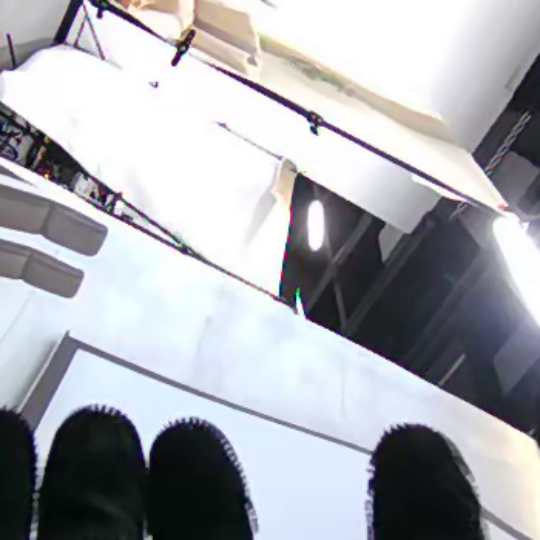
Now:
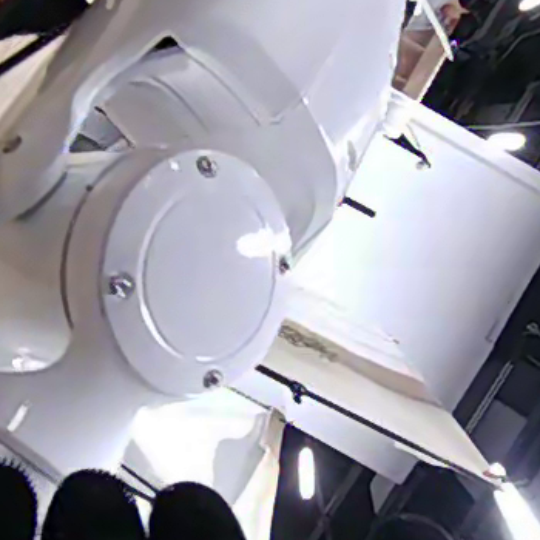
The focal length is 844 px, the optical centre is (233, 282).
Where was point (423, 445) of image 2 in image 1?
[438, 177]
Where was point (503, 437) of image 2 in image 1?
[516, 184]
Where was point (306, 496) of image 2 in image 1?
[315, 246]
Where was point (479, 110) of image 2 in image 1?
out of view
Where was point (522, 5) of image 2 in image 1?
out of view
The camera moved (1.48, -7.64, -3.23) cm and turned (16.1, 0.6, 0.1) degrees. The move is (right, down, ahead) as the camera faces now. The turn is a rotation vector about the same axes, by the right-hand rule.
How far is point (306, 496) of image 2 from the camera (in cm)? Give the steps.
Same point in image 1: (315, 246)
Lens distortion: small
With the camera's turn undone = (315, 246) rotated by (-16.1, -0.6, -0.1) degrees = (308, 487)
Disparity in y = 487 − 496 = -9 px, too small to triangulate
Depth ≈ 574.2 cm
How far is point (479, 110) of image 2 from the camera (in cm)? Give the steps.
Same point in image 1: out of view, so can't triangulate
Depth ≈ 654.5 cm
